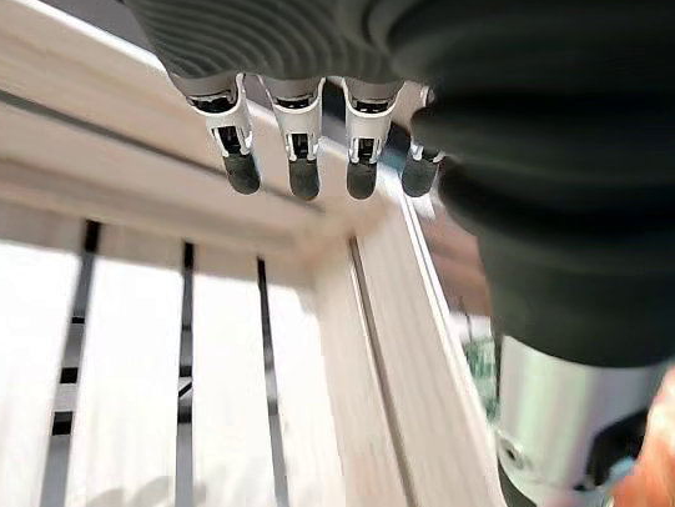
Prompt: Tell me the distance between point (522, 481) and point (263, 245). (in centimetres)
Response: around 32 centimeters

Prompt: Work out how far point (228, 30) is from the camera's viewpoint. (in centimetres)
Response: around 7 centimeters

Prompt: Which sits further from the lens, point (522, 481) or point (263, 245)?
Response: point (263, 245)

Prompt: Calculate the distance from point (195, 61) to point (373, 169). (in centimetres)
Response: around 10 centimeters

